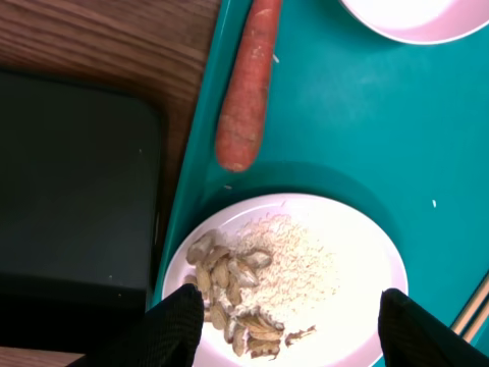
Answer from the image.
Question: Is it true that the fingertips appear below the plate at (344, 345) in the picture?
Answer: No.

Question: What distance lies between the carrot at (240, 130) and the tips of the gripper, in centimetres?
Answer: Approx. 12.8 cm.

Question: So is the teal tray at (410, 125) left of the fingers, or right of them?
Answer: Right.

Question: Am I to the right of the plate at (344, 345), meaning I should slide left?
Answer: No.

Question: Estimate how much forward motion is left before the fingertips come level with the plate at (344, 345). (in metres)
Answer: Approx. 0.124 m.

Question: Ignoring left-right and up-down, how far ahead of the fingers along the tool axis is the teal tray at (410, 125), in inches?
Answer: Approx. 6.2 in.

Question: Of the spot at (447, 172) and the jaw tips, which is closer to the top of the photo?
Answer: The spot at (447, 172).

